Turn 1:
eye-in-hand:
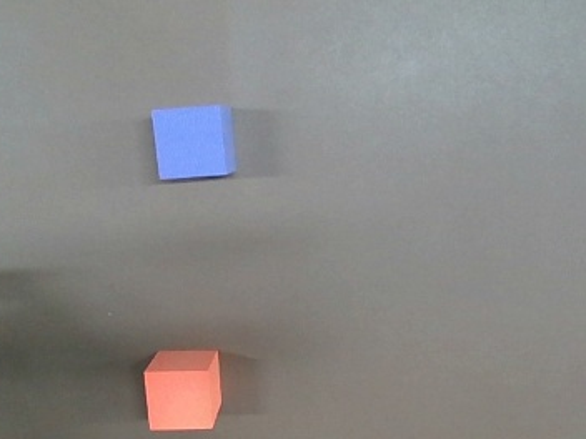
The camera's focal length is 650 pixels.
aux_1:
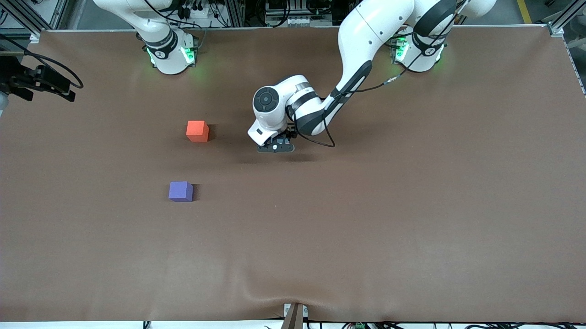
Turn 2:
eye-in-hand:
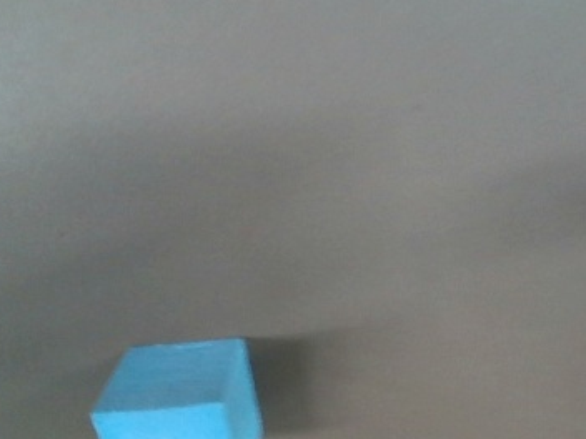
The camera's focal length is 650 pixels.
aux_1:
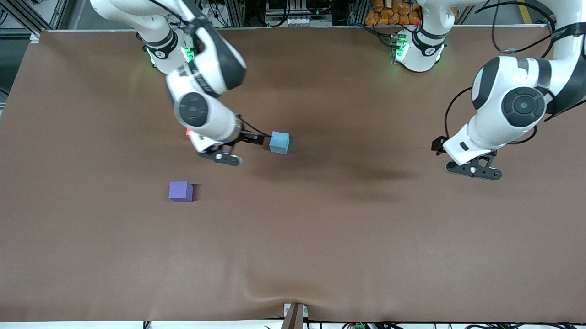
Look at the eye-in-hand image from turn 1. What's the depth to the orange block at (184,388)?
Around 61.1cm
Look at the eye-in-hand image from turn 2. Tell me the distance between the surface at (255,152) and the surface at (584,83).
Around 14.7cm
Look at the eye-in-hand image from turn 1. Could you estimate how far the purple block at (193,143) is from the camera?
Around 58.0cm
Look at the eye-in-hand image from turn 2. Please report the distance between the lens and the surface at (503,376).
Around 32.4cm
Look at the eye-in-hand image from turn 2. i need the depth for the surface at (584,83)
Around 27.7cm
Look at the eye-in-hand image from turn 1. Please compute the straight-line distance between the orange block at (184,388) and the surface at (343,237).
Around 21.3cm
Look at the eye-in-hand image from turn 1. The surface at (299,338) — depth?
Around 65.3cm
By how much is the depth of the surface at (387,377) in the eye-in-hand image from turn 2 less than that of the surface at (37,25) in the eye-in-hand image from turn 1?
29.5cm
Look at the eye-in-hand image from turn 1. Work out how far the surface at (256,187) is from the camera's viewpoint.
Around 63.3cm
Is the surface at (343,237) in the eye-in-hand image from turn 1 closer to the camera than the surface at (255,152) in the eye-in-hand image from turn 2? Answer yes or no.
No
